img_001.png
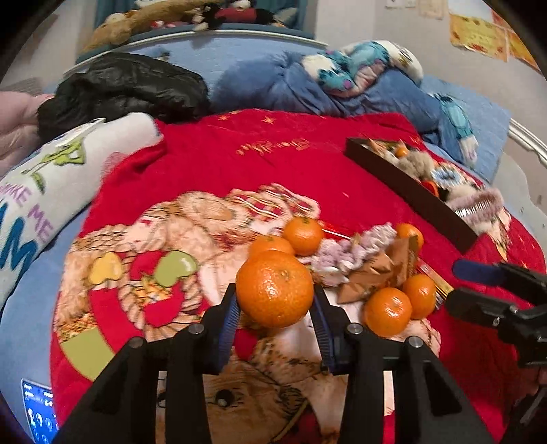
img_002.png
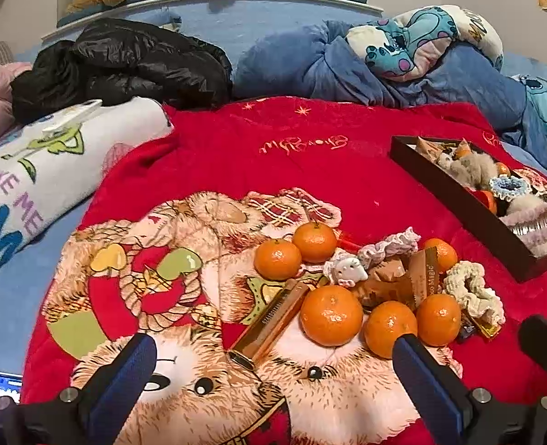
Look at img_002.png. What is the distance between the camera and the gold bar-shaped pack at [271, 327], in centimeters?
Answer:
17.7 cm
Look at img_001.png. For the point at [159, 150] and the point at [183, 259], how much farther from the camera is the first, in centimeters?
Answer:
17.0 cm
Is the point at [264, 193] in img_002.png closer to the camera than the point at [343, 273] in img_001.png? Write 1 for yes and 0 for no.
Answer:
0
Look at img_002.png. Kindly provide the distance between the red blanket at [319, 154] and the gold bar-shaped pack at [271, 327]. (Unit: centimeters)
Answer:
32.9 cm
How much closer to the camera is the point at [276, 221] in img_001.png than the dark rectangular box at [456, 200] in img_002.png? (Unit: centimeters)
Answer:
8.1 cm
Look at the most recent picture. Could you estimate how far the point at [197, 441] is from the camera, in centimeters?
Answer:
11.4 cm
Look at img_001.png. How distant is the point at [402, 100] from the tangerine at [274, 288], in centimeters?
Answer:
84.9 cm
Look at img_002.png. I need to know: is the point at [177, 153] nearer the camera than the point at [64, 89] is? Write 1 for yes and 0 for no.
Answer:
1
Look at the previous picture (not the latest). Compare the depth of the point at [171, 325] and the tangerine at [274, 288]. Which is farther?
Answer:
The point at [171, 325]
